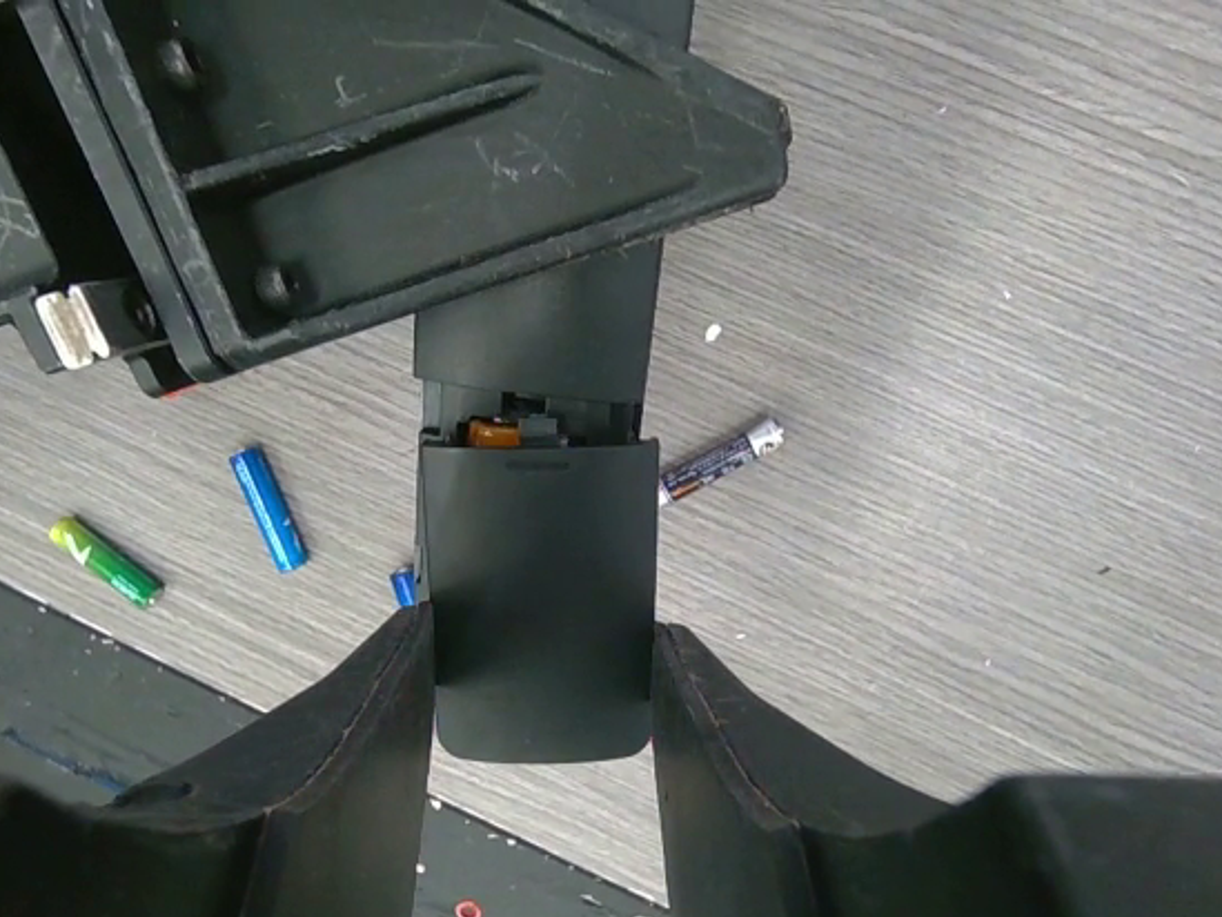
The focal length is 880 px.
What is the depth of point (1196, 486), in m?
0.246
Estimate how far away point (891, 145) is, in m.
0.237
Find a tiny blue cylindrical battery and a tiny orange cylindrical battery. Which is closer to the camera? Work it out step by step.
Tiny blue cylindrical battery: at (252, 468), depth ≈ 28.7 cm
Tiny orange cylindrical battery: at (484, 435), depth ≈ 14.1 cm
Comparison: 14.1 < 28.7
Answer: tiny orange cylindrical battery
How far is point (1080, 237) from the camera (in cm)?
23.5
